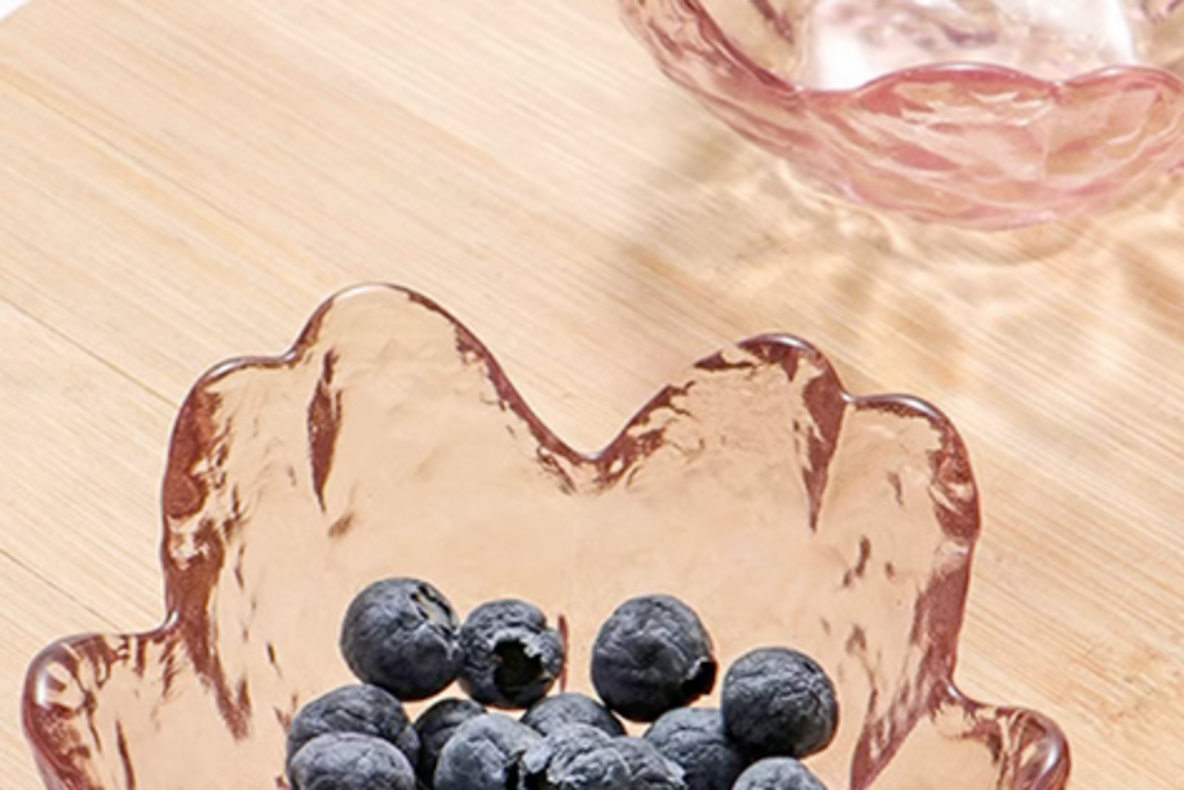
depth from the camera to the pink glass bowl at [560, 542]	55.8 cm
